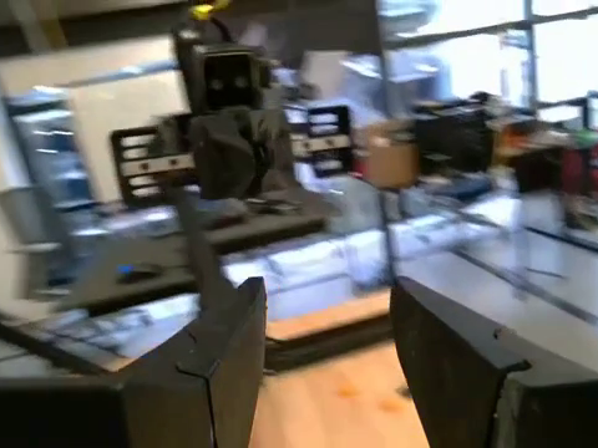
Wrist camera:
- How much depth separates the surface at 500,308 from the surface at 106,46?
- approx. 0.81 m
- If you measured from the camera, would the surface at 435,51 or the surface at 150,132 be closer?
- the surface at 150,132
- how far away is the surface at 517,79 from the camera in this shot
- approx. 3.83 m
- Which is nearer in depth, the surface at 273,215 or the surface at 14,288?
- the surface at 273,215
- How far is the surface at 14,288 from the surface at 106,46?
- approx. 2.01 m
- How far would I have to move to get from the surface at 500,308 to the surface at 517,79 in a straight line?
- approx. 2.56 m
